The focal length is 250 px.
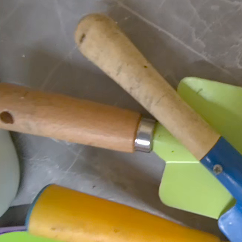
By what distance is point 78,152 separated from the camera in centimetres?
18.4

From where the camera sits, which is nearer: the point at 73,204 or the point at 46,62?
the point at 73,204

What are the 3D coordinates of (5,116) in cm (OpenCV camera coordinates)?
(-5.5, -0.2, 15.5)

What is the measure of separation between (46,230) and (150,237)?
0.175 ft

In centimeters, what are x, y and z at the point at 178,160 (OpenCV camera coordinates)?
(3.4, 2.2, 14.5)

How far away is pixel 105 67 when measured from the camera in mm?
138

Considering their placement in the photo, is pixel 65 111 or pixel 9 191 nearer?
pixel 65 111

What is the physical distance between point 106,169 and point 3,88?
0.231 ft

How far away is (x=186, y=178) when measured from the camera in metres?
0.144

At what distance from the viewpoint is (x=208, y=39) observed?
0.133m

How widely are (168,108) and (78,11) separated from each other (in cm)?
8.4

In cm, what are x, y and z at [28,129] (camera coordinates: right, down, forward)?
(-4.5, 0.4, 15.5)

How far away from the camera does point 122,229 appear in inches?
5.57

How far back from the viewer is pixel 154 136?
0.471 feet

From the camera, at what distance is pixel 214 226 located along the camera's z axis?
0.146m

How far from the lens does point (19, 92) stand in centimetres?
15.2

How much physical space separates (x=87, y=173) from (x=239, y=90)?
0.114m

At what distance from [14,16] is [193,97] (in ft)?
0.410

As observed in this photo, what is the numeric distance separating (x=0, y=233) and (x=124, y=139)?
0.130 metres

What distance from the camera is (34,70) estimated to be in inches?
7.41

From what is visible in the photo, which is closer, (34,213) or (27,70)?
(34,213)
